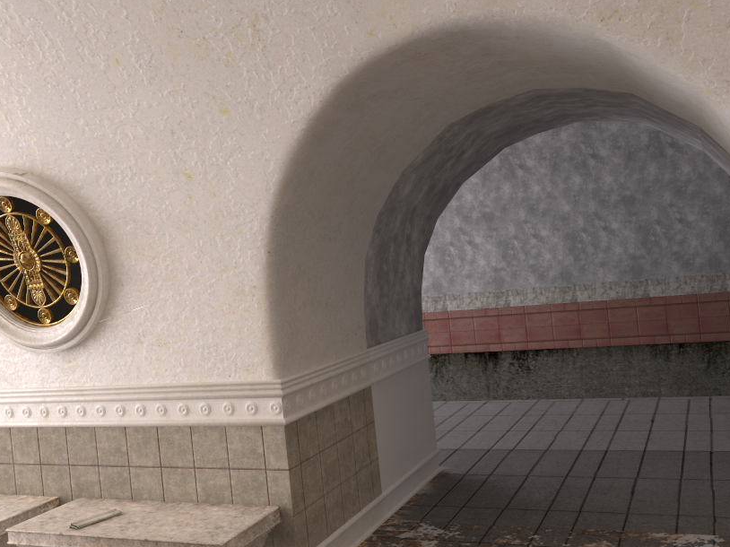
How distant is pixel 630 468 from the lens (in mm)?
6453

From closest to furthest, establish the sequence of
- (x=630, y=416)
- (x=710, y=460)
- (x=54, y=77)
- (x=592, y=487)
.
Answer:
(x=54, y=77)
(x=592, y=487)
(x=710, y=460)
(x=630, y=416)

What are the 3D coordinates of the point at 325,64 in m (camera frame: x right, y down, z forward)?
(-0.19, -1.00, 3.77)

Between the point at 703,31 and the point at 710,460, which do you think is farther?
the point at 710,460

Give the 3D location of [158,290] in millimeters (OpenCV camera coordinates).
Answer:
(-1244, 105, 4749)

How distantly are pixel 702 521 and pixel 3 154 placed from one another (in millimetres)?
4903

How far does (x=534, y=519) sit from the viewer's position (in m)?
5.45

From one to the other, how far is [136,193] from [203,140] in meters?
0.61

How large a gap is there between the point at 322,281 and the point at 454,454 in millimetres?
3072

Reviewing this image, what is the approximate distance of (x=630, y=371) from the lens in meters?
11.7

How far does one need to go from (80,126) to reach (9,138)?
0.53 meters

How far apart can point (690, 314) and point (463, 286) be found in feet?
10.7

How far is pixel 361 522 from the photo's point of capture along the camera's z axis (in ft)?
17.6

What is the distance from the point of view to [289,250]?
458 centimetres

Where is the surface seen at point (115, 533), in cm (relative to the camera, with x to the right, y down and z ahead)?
(-137, 143, 432)

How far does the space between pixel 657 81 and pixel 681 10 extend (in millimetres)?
698

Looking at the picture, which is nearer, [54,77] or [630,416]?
[54,77]

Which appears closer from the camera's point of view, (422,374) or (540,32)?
(540,32)

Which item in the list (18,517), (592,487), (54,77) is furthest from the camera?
(592,487)

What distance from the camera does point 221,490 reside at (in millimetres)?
4715

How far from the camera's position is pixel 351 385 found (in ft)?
17.7

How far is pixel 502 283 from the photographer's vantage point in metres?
12.3

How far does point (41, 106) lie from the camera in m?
4.39
